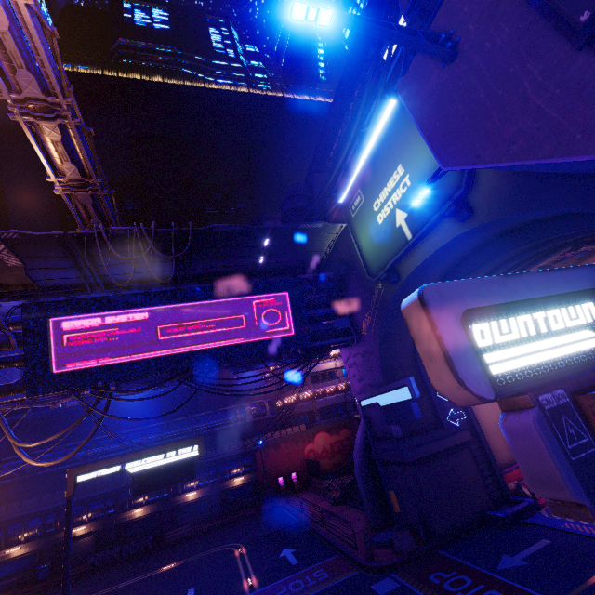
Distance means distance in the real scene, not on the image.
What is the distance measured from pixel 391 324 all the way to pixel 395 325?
34 cm

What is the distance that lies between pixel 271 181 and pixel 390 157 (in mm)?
67404

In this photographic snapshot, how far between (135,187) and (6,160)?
22299mm

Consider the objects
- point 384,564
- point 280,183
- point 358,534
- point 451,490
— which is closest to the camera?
point 384,564

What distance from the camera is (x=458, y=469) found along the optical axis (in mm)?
16172

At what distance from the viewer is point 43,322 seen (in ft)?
46.5

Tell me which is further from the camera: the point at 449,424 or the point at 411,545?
the point at 449,424

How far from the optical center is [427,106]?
21.3ft

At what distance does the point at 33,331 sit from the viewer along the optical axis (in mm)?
14008

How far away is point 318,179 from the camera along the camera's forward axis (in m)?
26.0

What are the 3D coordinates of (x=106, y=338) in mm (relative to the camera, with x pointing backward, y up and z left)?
(-14906, -2073, 9573)

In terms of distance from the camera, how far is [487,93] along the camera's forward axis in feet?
17.2

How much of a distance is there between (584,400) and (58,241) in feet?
51.9

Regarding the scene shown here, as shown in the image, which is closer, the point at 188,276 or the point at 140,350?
the point at 140,350

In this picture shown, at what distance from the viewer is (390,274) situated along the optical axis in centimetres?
1547

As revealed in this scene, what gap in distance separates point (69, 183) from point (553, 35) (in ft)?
78.3

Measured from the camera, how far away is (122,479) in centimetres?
3097

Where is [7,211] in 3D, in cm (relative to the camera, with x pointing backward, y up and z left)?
(-5947, 1719, 5789)

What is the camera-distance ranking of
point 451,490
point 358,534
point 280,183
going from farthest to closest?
point 280,183, point 358,534, point 451,490

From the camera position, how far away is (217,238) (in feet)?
47.7

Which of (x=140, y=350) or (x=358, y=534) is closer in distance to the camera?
(x=140, y=350)

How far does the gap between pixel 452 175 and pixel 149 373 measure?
16.4 metres

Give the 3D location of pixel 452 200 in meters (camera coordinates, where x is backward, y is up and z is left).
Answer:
(-11.14, 3.64, -5.80)
